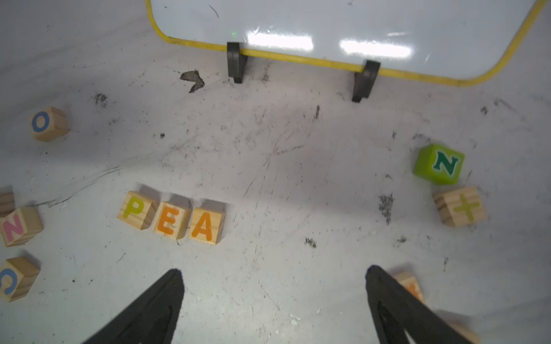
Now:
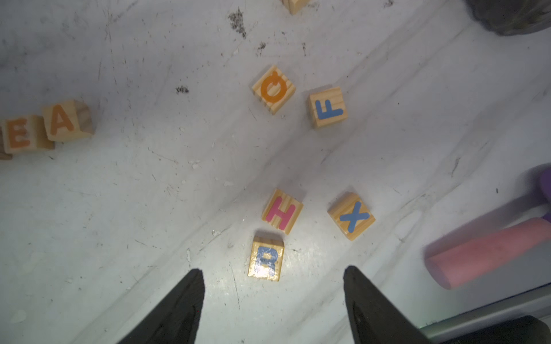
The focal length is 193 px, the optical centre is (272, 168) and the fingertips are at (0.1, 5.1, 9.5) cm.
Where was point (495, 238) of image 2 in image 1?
out of view
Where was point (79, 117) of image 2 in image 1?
[218, 230]
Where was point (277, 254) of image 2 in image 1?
out of view
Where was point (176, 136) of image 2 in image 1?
[288, 284]
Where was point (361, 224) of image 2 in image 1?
out of view
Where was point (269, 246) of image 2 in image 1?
out of view
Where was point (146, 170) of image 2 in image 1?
[248, 300]
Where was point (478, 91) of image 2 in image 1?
out of view
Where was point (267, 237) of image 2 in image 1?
out of view
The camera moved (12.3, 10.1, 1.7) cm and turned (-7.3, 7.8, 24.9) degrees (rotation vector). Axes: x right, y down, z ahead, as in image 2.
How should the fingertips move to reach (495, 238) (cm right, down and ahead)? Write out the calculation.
Match in image 1: out of view, so can't triangulate
Estimated depth ≈ 17.3 cm
Right of the camera ≈ 20.0 cm
Down from the camera ≈ 5.9 cm
Offset = (right, down, depth) - fingertips = (20.0, 5.9, 17.3) - (0.1, 5.1, 9.5) = (19.9, 0.8, 7.8) cm
If I closed now, would that point be between the fingertips? no
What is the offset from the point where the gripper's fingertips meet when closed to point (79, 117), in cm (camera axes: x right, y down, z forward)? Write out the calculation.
Match in image 1: (218, 230)
Lens distortion: small
Without the rotation = (218, 230) rotated by (7.3, -7.8, -24.9) degrees = (219, 229)
Shift in x = 219 - 79 = 140 px
Pixels from centre = 219 - 272 = -53 px
Depth = (focal length * move right - pixels from centre * move ahead) / shift = (193 * 12.3 - (-53) * 1.7) / 140 = (2373.9 - (-90.1)) / 140 = 2464 / 140 = 17.6 cm
Right of the camera ≈ -17.6 cm
Down from the camera ≈ -4.3 cm
Offset = (right, down, depth) - fingertips = (-17.6, -4.3, 17.6) - (0.1, 5.1, 9.5) = (-17.7, -9.4, 8.1) cm
If I closed now, would that point be between the fingertips? no
